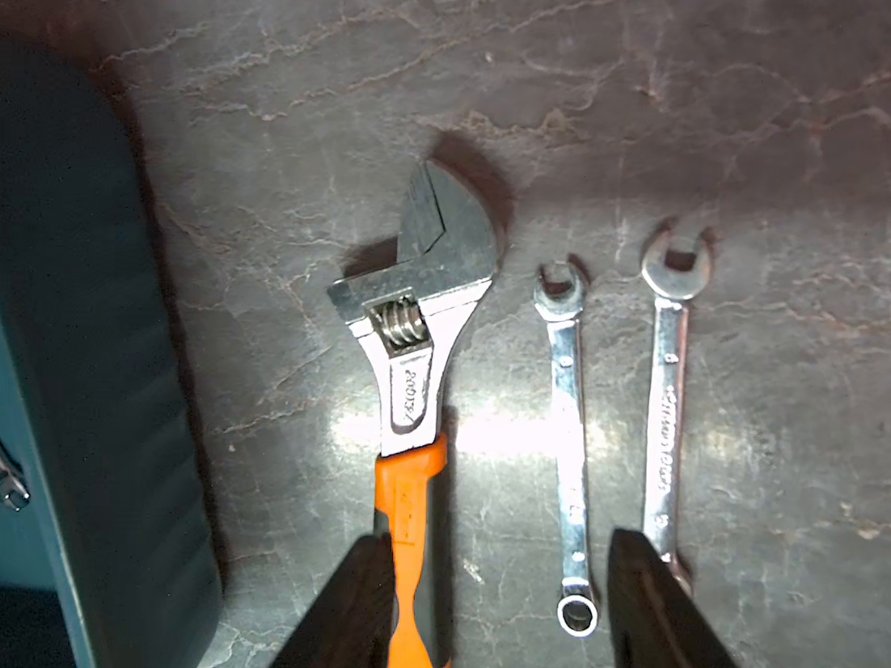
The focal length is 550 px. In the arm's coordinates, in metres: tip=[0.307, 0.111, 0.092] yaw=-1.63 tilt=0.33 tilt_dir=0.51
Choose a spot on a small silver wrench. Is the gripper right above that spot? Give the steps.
Small silver wrench: at (559, 309)
Where the gripper would land: (545, 379)
Error right in the picture: about 0.004 m
Error up in the picture: about 0.022 m
Picture right, in the arm's axes = (cos(yaw), sin(yaw)) = (cos(-1.63), sin(-1.63)) = (-0.059, -0.998)
Picture up, in the arm's axes = (-sin(yaw), cos(yaw)) = (0.998, -0.059)
Move = error right * picture right + error up * picture up = 0.004 * (-0.059, -0.998) + 0.022 * (0.998, -0.059) = (0.022, -0.005) m
New position = tip + move = (0.307, 0.111) + (0.022, -0.005) = (0.329, 0.106) m
Length of the move = sqrt(0.022^2 + (-0.005)^2) = 0.023 m
Lined up (within 0.02 m)? 0.023 >= 0.02, so no
